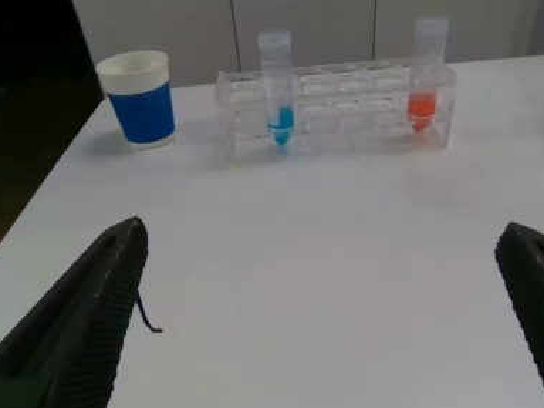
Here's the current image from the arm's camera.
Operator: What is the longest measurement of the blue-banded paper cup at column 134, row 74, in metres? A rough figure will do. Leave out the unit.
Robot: 0.11
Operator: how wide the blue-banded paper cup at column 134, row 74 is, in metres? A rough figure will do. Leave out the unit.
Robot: 0.06
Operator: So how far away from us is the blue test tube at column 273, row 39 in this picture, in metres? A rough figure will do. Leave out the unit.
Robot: 0.44
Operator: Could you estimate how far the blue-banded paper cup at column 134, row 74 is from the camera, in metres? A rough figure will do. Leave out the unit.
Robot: 0.47
